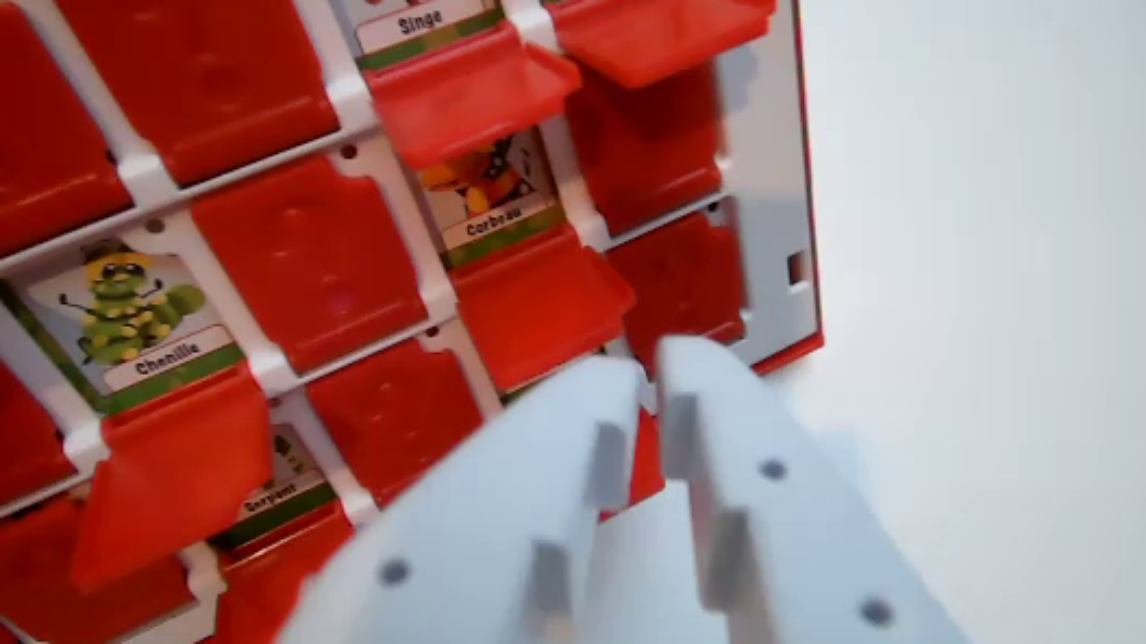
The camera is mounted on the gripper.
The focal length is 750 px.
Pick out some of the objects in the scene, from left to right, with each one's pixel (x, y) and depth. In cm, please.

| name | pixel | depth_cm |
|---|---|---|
| cartoon character card | [296, 486] | 15.1 |
| cartoon character card | [481, 201] | 13.9 |

